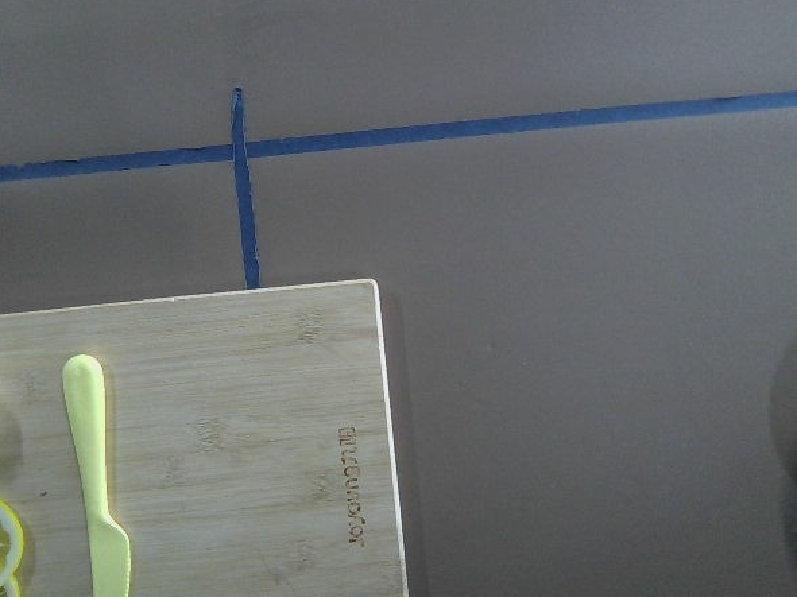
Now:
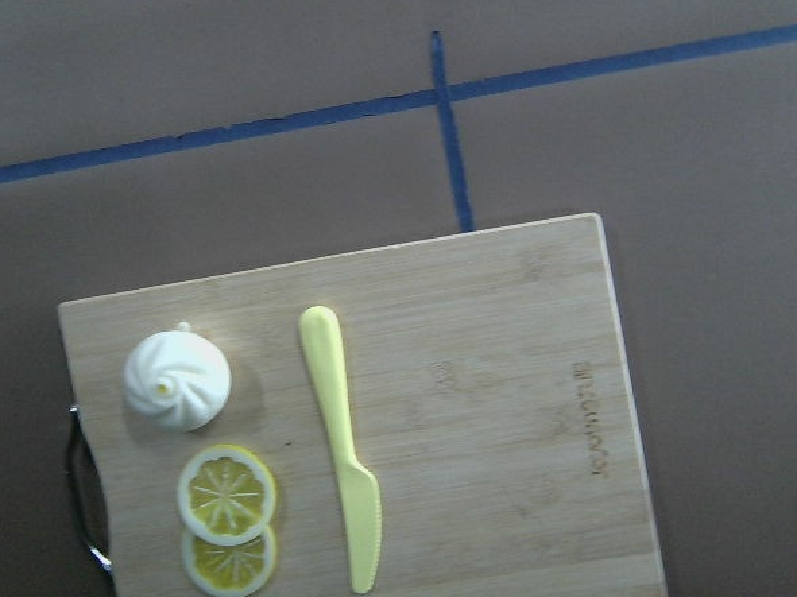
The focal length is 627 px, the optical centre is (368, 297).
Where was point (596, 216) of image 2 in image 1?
[373, 282]
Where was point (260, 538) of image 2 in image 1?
[3, 591]
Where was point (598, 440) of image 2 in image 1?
[357, 507]
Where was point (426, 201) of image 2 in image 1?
[211, 256]
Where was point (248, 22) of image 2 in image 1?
[48, 65]
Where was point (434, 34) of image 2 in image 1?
[236, 91]
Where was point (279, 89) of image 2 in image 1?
[73, 133]
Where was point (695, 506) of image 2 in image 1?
[455, 580]
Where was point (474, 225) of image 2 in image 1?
[259, 282]
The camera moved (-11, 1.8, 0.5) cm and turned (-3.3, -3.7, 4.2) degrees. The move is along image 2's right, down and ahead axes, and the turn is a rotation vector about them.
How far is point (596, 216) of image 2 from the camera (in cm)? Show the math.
Same point in image 1: (373, 282)
Lens distortion: small
Without the rotation = (373, 282) rotated by (3.3, 3.7, -4.2) degrees = (411, 244)
Parallax in x = 411 - 596 = -185 px
Pixels from centre = 411 - 368 = 43 px
Depth = (focal length * move right - pixels from centre * move ahead) / parallax = (627 * (-11) - 43 * 0.5) / (-185) = (-6897 - 21.5) / (-185) = -6918.5 / (-185) = 37.4 cm
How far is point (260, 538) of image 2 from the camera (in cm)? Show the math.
Same point in image 1: (3, 591)
Lens distortion: small
Without the rotation = (3, 591) rotated by (3.3, 3.7, -4.2) degrees = (83, 562)
Parallax in x = 83 - 260 = -177 px
Pixels from centre = 83 - 368 = -285 px
Depth = (focal length * move right - pixels from centre * move ahead) / parallax = (627 * (-11) - (-285) * 0.5) / (-177) = (-6897 - (-142.5)) / (-177) = -6754.5 / (-177) = 38.2 cm
